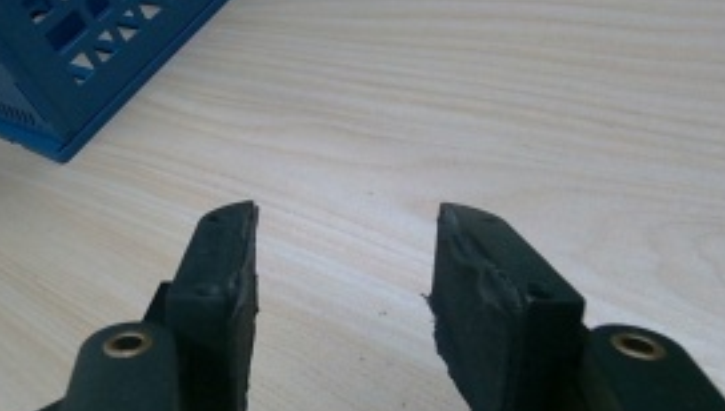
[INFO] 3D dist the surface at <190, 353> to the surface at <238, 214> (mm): 29
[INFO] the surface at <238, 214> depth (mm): 95
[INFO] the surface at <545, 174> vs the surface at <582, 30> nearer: surface at <545, 174>
